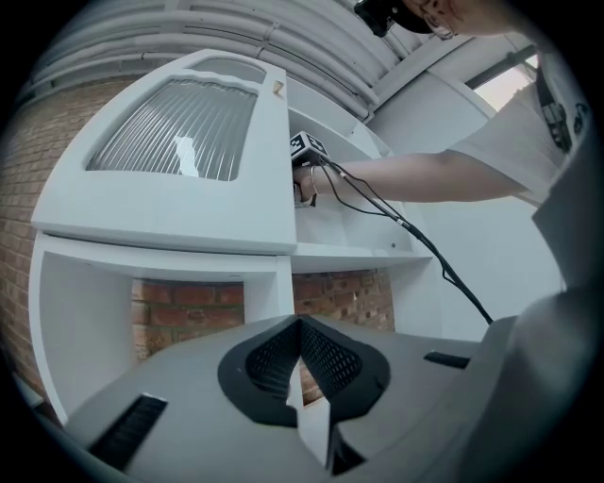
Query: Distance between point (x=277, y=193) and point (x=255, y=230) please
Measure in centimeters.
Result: 4.8 centimeters
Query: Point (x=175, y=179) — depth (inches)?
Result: 3.7 inches
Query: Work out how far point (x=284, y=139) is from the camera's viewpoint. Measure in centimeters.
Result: 17.5 centimeters
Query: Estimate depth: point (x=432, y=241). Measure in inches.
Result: 20.7 inches
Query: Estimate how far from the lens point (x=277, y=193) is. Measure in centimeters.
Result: 14.0 centimeters
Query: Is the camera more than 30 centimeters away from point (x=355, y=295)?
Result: Yes
